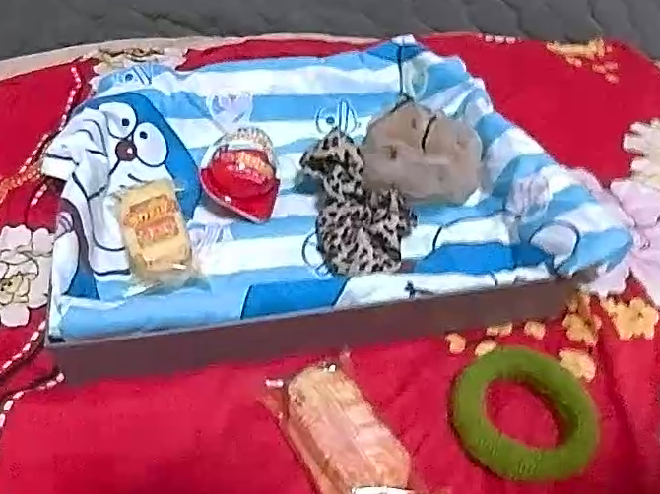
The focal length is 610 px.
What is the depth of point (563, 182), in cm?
34.8
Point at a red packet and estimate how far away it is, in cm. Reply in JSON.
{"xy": [242, 175], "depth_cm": 37.9}
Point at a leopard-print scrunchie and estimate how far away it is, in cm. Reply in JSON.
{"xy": [356, 210], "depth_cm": 37.1}
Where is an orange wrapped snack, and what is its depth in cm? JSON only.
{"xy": [351, 451], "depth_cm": 27.2}
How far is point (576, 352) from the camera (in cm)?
32.9
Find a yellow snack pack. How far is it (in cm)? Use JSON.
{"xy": [159, 234], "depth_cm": 36.3}
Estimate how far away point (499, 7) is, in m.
0.643
